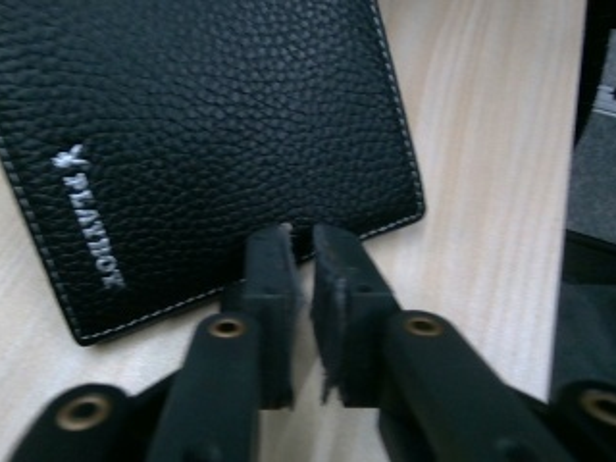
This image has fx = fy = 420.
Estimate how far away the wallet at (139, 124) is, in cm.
10.9
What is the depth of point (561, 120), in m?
0.14
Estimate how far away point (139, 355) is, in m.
0.10
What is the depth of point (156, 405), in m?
0.06
